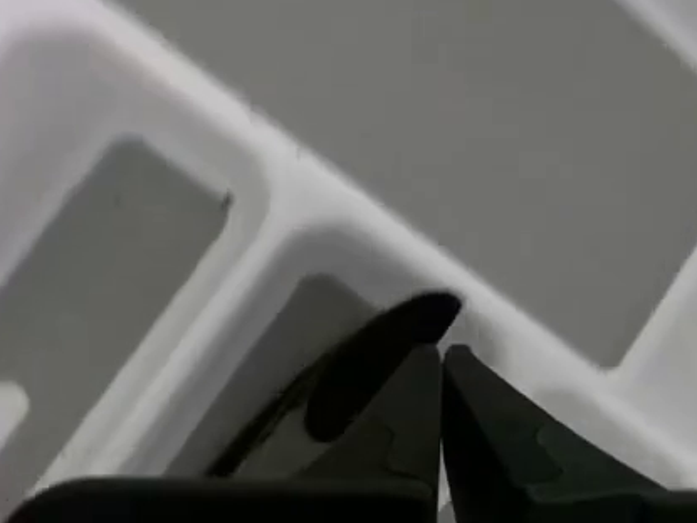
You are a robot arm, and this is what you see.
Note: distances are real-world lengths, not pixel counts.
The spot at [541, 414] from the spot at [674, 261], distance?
Roughly 11.5 cm.

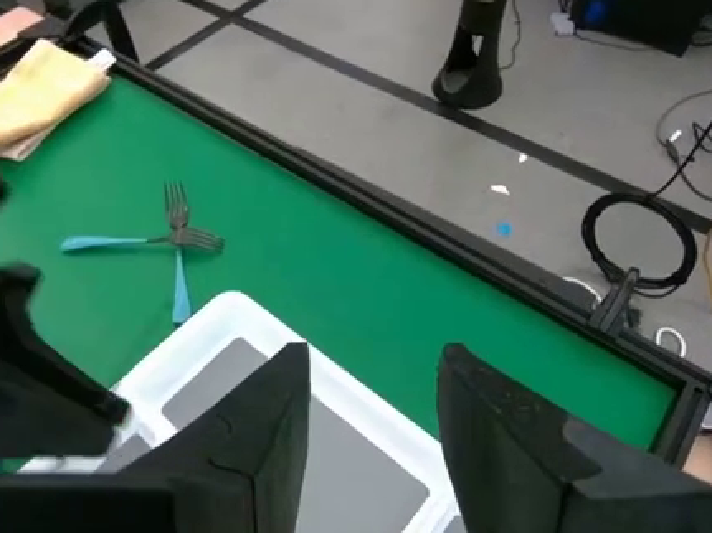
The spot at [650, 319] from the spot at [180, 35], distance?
Roughly 205.2 cm.

